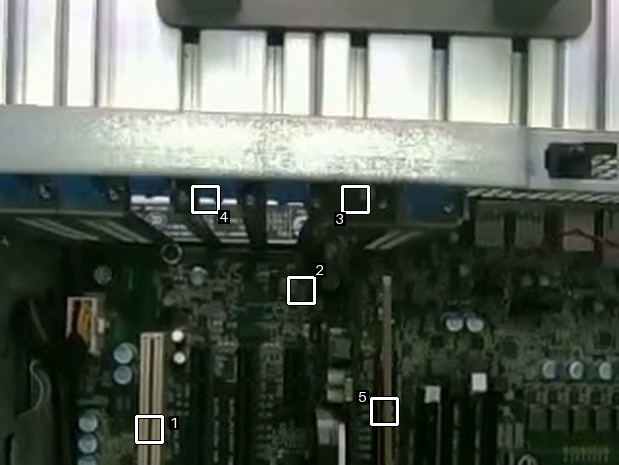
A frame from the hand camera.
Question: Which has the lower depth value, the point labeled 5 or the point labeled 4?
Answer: Pretty sure it's the point labeled 4.

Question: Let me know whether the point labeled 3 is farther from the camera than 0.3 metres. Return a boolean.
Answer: False

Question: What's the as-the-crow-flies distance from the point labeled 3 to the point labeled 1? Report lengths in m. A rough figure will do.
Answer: roughly 0.15 metres

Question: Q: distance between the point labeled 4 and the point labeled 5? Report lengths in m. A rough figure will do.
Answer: 0.15 metres

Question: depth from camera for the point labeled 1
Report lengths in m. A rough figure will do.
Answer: Somewhere near 0.32 metres.

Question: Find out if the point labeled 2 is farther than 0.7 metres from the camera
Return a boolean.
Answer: False

